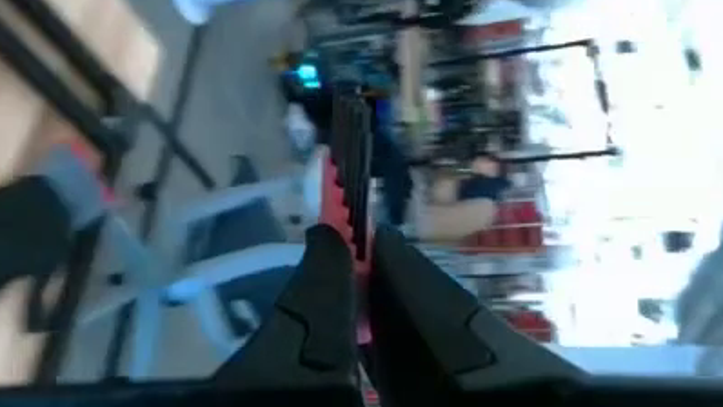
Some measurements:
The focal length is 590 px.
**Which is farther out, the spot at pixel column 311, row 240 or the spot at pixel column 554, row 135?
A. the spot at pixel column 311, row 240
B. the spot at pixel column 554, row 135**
B.

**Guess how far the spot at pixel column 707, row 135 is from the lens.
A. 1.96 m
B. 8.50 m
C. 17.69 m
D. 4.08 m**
D.

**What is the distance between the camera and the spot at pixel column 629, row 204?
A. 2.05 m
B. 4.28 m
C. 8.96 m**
B.

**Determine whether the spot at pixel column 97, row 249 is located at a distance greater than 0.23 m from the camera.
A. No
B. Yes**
B.

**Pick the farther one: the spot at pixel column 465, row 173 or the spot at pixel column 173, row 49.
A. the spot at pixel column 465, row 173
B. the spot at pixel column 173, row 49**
A.

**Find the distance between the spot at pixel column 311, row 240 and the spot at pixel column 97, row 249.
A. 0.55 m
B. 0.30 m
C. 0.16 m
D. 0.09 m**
A.

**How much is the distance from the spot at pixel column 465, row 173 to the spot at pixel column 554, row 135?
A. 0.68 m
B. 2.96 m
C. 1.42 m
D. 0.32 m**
A.

